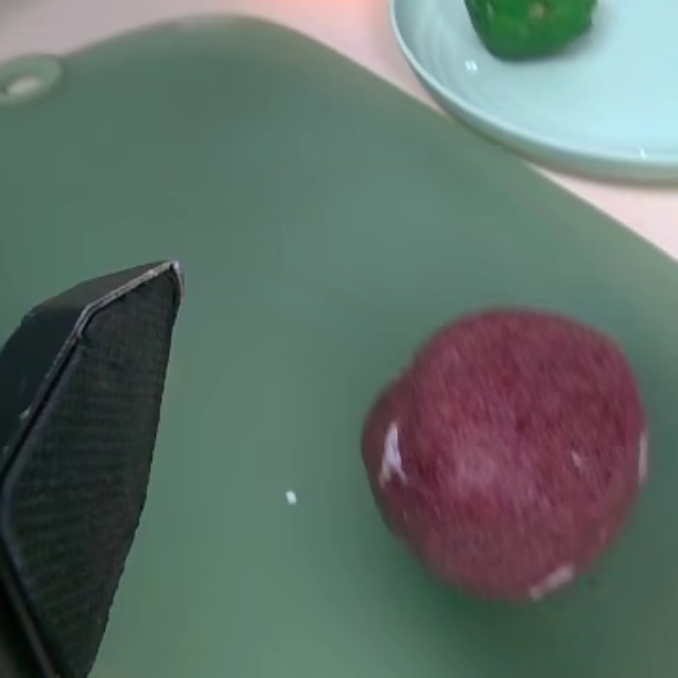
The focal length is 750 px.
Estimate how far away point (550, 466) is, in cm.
14.1
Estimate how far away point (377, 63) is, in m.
0.31
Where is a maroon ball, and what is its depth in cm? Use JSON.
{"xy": [509, 447], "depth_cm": 14.2}
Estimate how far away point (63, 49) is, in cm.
33.4
